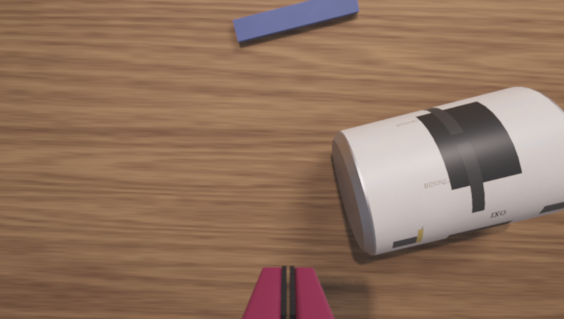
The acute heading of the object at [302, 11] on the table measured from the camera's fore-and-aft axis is 77 degrees.
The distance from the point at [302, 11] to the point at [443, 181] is 0.130m.
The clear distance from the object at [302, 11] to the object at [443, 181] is 0.070m.
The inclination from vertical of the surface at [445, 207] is 80 degrees.
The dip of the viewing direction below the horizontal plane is 79 degrees.
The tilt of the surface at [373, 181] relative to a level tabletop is 21 degrees.
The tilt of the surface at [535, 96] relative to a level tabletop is 62 degrees.
